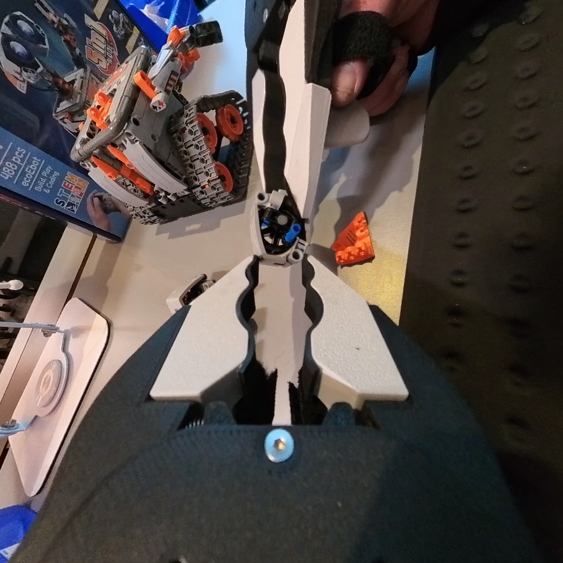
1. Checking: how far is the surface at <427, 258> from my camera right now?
13.7 centimetres or so.
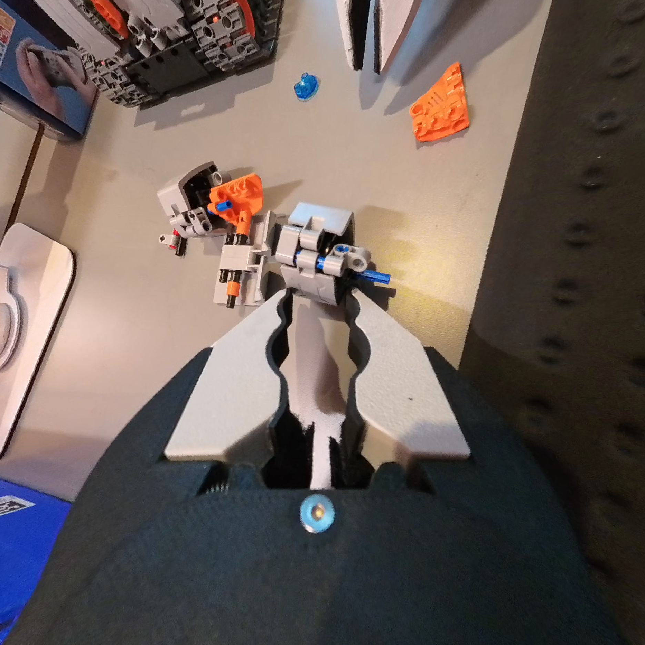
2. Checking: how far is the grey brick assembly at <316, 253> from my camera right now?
11.2 centimetres or so.
